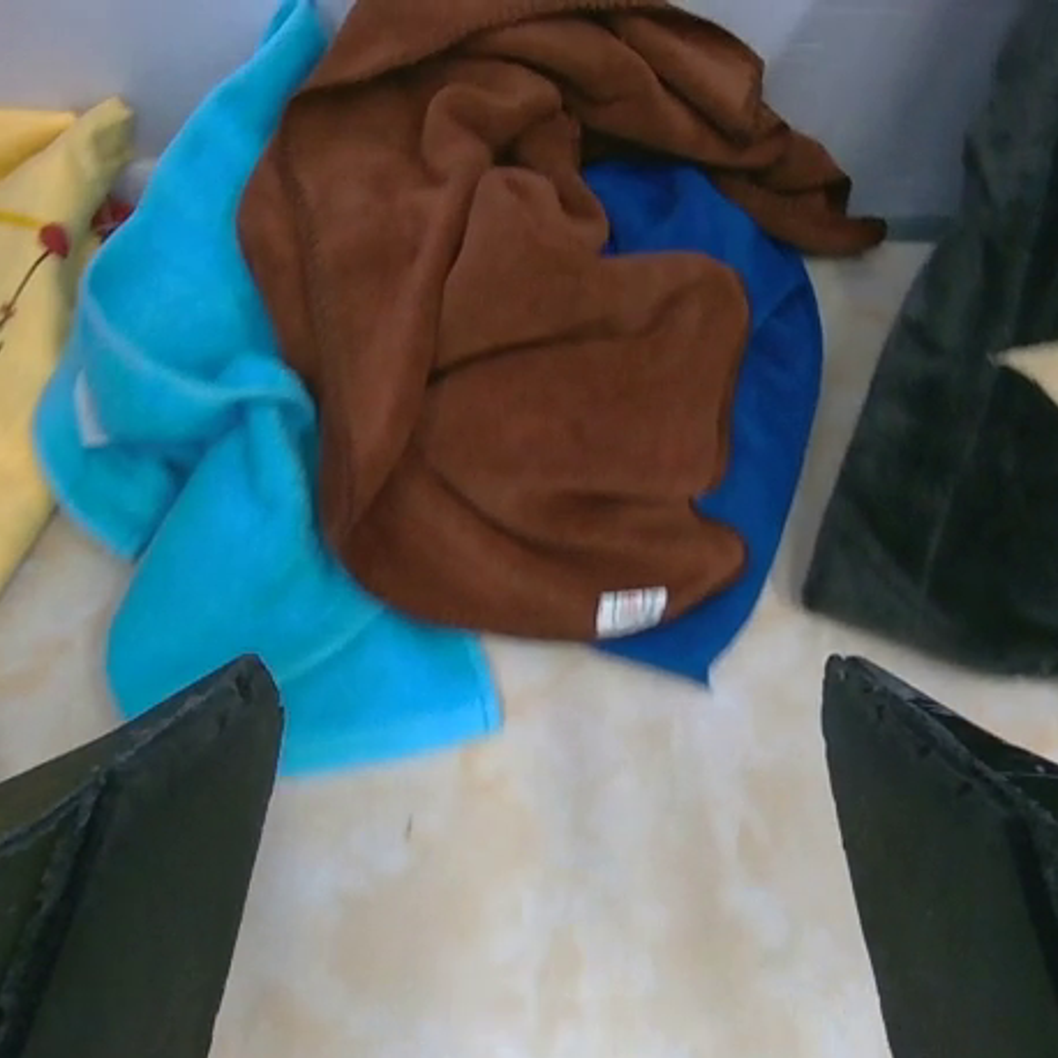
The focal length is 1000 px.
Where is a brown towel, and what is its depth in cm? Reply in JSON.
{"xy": [513, 363], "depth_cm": 34.3}
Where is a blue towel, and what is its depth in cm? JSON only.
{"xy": [174, 416], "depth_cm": 31.2}
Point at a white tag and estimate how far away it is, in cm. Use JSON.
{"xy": [636, 606], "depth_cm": 35.1}
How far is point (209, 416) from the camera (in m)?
0.312
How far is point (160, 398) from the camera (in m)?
0.310
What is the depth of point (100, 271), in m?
0.335
